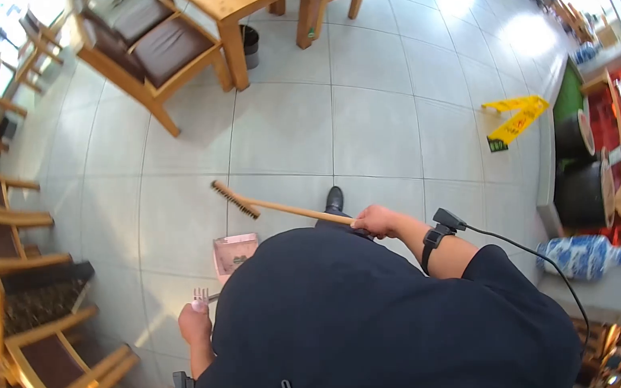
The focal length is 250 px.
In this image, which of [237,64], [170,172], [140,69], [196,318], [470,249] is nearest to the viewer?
[470,249]

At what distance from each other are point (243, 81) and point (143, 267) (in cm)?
130.2

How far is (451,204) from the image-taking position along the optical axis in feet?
5.141

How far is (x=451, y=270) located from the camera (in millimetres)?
355

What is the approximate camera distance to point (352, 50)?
1.553 m

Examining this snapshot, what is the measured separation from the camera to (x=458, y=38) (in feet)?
5.729

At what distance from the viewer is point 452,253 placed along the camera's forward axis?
0.365 m

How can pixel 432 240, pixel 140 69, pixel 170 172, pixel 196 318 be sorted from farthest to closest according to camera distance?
1. pixel 170 172
2. pixel 140 69
3. pixel 196 318
4. pixel 432 240

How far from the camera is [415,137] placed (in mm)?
1564

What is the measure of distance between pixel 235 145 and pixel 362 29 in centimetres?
135.0

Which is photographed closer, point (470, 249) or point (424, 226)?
point (470, 249)

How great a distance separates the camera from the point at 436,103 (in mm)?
1611

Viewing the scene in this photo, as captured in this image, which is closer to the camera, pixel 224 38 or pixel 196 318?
pixel 196 318

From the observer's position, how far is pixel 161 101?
1.003 meters

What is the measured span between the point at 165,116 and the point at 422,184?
1.632m

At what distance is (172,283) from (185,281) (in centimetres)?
10.0

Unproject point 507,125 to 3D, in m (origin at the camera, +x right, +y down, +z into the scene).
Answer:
(1.592, -0.552, 1.462)

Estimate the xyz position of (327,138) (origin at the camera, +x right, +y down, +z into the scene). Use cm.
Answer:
(10.1, -33.4, 146.2)

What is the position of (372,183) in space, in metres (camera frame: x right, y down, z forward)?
(0.379, -0.064, 1.472)

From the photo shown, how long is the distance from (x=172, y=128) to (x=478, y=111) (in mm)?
2313

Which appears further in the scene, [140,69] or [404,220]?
[140,69]

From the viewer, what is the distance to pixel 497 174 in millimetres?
1598

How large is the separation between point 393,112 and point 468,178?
768mm
